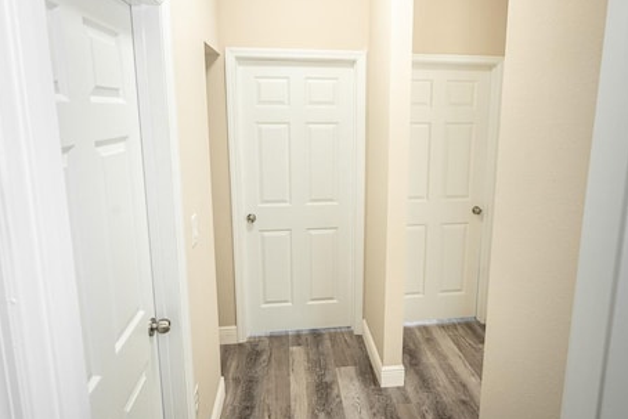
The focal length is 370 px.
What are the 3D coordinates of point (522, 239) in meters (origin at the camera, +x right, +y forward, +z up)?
(0.59, 1.01, -0.08)

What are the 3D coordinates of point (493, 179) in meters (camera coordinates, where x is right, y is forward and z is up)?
(1.36, 2.67, 0.23)

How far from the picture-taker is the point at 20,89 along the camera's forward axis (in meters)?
0.48

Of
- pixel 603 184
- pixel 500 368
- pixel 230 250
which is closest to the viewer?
pixel 603 184

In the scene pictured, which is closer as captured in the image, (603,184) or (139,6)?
(603,184)

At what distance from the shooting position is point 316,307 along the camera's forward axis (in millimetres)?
2891

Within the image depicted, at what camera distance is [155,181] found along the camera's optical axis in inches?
51.6

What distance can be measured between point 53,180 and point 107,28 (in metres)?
0.69

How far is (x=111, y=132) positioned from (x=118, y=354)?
2.01 feet

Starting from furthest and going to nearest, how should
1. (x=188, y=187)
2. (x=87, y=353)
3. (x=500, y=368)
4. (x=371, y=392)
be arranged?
(x=371, y=392)
(x=188, y=187)
(x=500, y=368)
(x=87, y=353)

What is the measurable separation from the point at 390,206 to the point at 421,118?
0.92 meters

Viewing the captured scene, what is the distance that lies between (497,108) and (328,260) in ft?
5.52

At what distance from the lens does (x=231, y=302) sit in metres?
2.80

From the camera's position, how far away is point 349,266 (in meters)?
2.81

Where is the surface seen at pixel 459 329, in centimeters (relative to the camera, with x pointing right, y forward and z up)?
(116, 290, -93)

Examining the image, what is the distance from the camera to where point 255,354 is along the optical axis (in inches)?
107

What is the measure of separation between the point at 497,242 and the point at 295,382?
1.72m

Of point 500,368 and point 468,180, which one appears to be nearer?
point 500,368

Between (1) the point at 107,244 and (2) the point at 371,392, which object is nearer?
(1) the point at 107,244

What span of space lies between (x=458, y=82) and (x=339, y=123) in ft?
3.03

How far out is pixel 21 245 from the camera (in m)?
0.51

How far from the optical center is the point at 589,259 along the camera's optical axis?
24.7 inches

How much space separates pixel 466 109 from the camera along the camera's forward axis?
2.60 metres
